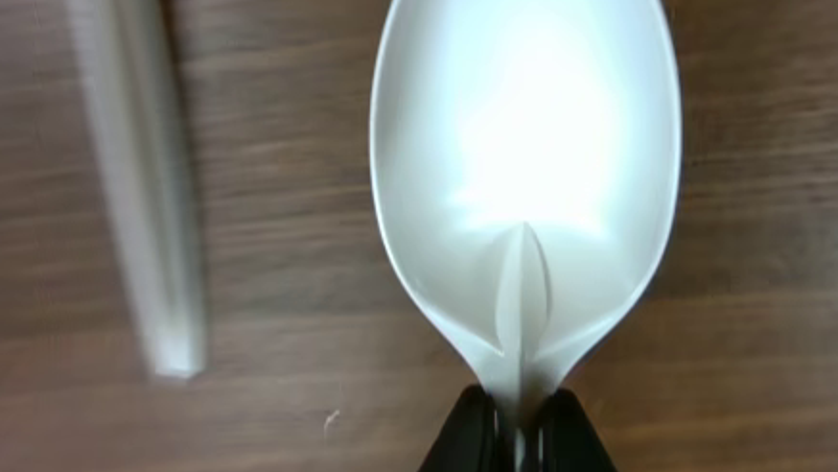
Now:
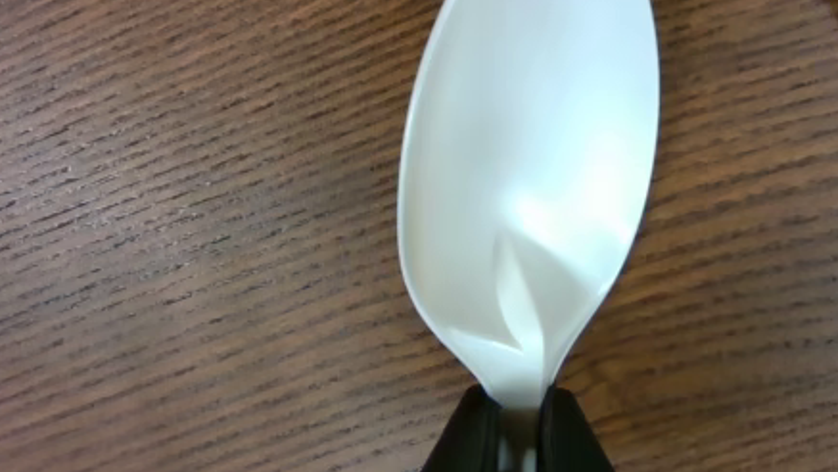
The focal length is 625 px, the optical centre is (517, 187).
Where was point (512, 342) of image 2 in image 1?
moved
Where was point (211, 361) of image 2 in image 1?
out of view
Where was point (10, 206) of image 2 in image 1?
out of view
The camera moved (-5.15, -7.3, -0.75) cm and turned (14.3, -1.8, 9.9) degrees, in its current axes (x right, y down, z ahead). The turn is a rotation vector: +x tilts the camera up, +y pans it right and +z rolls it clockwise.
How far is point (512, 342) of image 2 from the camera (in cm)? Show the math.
Same point in image 1: it moved, so can't triangulate
Depth by eye ≈ 8.5 cm
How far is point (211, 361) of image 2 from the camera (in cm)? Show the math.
Same point in image 1: out of view, so can't triangulate
Depth by eye ≈ 10.0 cm
